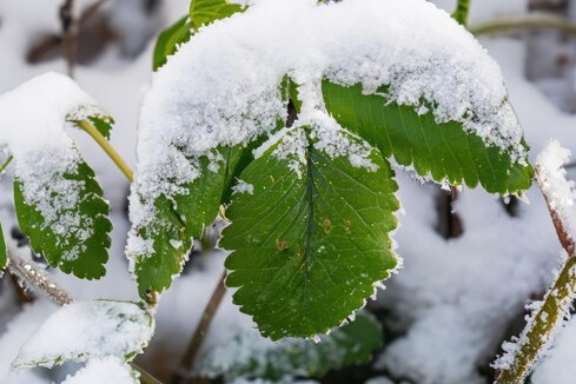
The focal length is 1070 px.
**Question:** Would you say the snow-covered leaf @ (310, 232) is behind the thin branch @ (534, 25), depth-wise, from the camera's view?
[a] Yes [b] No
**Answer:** b

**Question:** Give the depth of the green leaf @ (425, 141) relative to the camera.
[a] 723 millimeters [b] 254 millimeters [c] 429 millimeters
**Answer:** b

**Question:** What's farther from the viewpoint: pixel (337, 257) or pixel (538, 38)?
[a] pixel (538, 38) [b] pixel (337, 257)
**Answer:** a

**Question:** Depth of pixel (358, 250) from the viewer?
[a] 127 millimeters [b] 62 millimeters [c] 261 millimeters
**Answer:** c

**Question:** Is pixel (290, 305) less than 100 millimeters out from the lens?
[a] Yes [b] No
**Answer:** b

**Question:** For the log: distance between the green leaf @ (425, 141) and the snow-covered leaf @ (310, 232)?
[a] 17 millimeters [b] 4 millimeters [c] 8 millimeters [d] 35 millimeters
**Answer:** d

